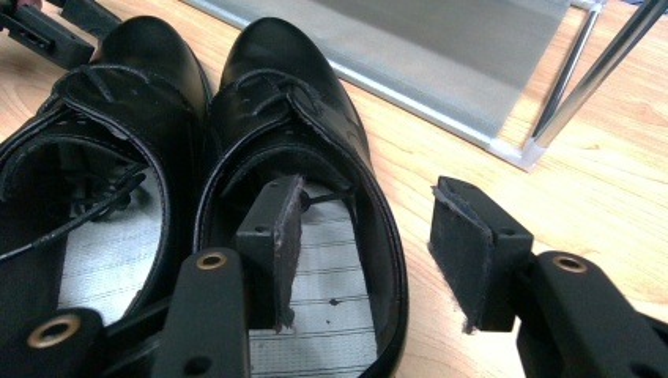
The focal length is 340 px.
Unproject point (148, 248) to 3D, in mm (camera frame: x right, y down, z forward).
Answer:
(-106, 34, 197)

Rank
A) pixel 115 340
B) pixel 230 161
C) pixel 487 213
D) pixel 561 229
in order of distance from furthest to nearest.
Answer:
pixel 561 229, pixel 230 161, pixel 487 213, pixel 115 340

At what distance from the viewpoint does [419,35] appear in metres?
0.330

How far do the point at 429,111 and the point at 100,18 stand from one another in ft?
0.863

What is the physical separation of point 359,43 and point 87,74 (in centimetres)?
23.2

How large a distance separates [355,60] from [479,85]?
0.111 metres

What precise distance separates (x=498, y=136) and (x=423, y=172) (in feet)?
0.239

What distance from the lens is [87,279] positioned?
18.5cm

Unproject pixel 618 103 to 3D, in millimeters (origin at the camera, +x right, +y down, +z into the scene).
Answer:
(250, -76, 296)

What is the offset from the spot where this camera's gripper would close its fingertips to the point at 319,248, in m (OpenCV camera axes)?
(-0.017, 0.025, 0.084)

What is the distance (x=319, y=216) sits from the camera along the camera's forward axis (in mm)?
205

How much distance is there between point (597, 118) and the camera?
28.5 centimetres

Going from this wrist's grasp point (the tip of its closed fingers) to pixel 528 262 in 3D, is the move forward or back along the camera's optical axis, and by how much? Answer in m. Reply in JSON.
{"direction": "back", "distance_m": 0.039}

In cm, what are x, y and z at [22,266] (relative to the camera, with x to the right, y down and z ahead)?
(-14.8, 3.7, 16.2)

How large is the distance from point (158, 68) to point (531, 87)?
297 millimetres

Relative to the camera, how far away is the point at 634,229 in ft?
0.758

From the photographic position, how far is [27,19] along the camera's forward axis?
0.693ft

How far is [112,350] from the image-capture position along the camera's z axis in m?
0.060

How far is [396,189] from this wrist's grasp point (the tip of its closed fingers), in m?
0.131

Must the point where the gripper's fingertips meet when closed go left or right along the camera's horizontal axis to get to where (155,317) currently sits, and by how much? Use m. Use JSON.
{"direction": "left", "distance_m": 0.044}

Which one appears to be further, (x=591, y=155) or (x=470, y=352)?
(x=591, y=155)

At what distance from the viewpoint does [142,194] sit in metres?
0.210

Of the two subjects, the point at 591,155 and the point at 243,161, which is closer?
the point at 243,161

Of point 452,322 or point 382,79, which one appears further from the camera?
point 382,79

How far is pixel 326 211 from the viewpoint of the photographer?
207 mm

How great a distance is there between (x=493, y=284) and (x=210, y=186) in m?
0.095

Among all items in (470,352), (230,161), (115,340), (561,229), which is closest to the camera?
(115,340)
